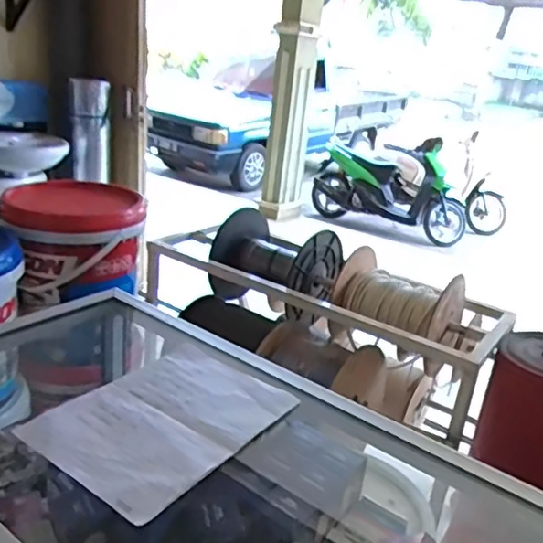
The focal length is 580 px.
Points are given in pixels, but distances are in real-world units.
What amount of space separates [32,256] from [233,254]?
687 millimetres

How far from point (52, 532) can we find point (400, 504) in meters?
0.655

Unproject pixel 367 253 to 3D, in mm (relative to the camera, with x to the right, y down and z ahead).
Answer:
(269, -50, 1616)

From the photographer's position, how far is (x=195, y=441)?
0.586m

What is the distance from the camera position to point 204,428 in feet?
1.986

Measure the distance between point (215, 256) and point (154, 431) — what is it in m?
1.132

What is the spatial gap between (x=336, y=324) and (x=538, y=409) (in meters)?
0.526

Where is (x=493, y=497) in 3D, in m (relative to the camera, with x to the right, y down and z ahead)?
(0.599, 0.611, 1.566)

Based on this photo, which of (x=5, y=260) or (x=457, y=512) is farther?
(x=457, y=512)

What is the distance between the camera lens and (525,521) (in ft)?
5.110

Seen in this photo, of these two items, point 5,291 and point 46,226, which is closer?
point 5,291

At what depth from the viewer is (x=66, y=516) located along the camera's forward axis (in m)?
0.596

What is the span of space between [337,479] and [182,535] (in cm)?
17.5

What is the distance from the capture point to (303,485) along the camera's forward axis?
618 millimetres

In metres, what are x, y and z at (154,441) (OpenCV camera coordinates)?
(-0.116, 0.169, 0.577)

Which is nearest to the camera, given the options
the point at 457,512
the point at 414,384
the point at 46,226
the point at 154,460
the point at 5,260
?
the point at 154,460

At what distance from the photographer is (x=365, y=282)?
5.062 ft

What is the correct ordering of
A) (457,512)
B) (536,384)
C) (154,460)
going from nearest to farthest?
1. (154,460)
2. (536,384)
3. (457,512)

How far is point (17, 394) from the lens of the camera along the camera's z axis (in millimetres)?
1250

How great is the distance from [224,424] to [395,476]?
57.4 cm

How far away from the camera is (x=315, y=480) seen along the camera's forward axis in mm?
627

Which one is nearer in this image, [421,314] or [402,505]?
[402,505]

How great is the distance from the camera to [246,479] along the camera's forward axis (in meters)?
0.615
